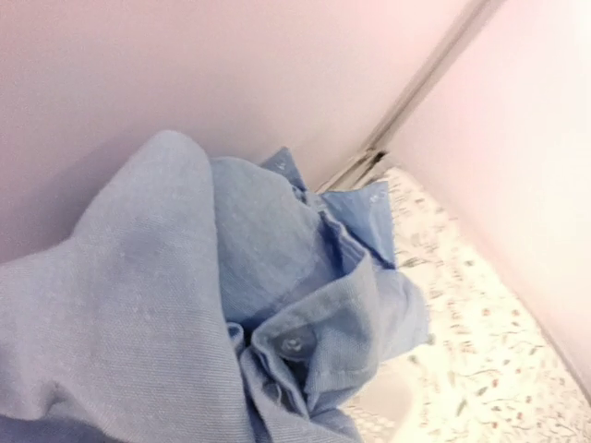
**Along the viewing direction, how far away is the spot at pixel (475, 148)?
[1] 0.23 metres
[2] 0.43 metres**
[2] 0.43 metres

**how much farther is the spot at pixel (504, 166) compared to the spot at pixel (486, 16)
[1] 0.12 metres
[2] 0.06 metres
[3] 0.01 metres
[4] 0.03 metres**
[1] 0.12 metres

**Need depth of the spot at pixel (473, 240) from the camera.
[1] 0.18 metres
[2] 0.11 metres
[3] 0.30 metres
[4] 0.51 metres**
[4] 0.51 metres

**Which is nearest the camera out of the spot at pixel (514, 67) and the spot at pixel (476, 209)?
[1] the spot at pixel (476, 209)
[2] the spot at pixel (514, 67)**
[2] the spot at pixel (514, 67)

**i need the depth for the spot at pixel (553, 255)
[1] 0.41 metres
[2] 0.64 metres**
[1] 0.41 metres

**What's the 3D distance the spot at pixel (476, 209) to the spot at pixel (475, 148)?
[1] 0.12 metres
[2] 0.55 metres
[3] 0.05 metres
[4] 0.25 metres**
[1] 0.12 metres

